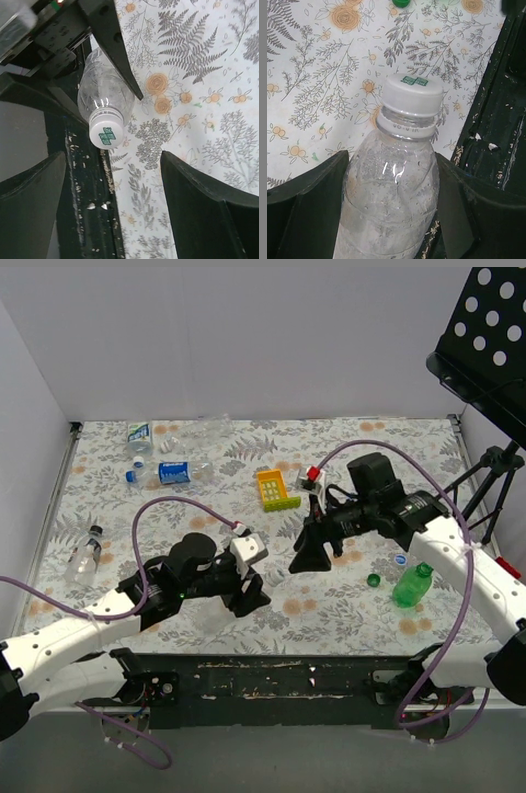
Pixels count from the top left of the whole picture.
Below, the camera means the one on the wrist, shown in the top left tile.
The white cap at [105, 131] lies ahead of the gripper tips, along the gripper axis, by 3 cm.
